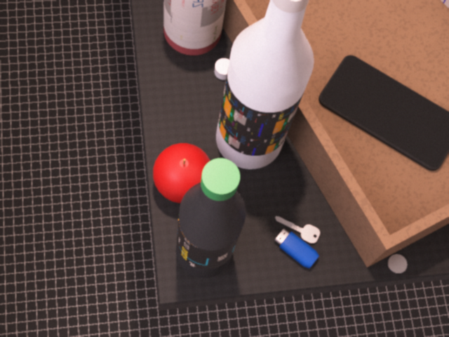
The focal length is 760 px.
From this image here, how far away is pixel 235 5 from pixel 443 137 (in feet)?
0.921

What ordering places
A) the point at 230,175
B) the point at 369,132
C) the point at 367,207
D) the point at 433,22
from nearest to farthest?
the point at 230,175 → the point at 367,207 → the point at 369,132 → the point at 433,22

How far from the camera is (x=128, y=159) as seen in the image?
1.678m

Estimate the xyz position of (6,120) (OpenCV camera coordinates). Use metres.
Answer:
(-0.484, -0.107, 1.686)

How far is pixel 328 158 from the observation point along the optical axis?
30.87 inches

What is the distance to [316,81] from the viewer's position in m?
0.892

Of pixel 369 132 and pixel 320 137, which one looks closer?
pixel 320 137

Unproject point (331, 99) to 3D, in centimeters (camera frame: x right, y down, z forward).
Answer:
(12.3, -8.0, 87.5)

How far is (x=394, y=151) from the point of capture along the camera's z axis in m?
0.868

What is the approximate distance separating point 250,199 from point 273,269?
3.19 inches

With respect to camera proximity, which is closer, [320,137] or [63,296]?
[320,137]

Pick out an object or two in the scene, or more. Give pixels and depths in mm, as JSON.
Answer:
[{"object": "key", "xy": [304, 232], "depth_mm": 824}, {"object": "phone", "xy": [389, 111], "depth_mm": 876}]

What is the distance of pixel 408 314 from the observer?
160.6 cm

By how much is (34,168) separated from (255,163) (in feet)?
3.056

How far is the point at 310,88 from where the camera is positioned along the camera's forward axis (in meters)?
0.887

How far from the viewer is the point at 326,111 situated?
0.879 metres

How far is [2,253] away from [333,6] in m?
0.958

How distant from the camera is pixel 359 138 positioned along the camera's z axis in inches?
34.24
